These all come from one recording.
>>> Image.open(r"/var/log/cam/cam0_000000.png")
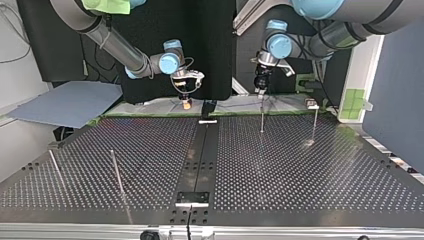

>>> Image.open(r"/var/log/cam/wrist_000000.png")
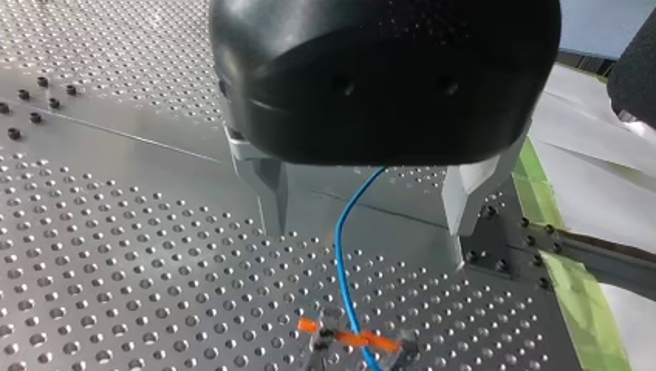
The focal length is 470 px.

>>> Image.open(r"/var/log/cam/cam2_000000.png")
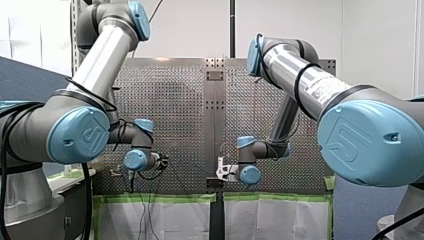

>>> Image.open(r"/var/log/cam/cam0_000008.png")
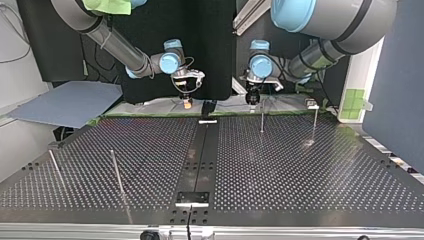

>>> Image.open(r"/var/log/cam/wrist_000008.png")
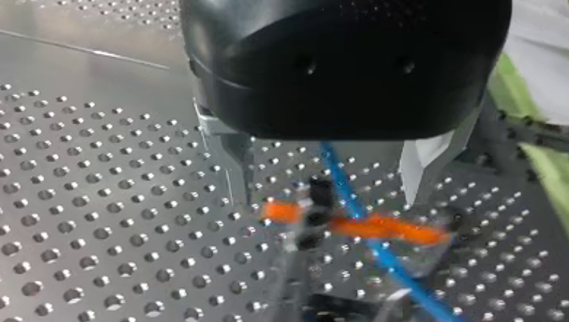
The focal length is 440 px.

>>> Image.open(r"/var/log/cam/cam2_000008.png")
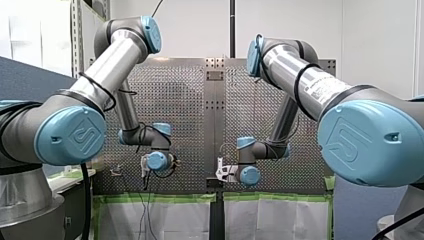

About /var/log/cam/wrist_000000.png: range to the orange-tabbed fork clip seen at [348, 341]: 15 centimeters.
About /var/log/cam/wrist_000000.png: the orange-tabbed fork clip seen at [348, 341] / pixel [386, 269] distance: 26 centimeters.
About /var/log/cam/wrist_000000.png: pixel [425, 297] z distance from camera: 39 centimeters.
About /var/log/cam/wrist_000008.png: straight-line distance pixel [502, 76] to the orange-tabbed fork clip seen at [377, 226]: 50 centimeters.
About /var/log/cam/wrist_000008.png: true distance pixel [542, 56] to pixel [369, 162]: 38 centimeters.
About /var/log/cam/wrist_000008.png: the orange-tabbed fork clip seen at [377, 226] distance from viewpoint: 8 centimeters.
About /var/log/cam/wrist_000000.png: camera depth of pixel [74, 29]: 59 centimeters.
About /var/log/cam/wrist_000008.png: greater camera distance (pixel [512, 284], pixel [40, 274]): Pixel [512, 284].
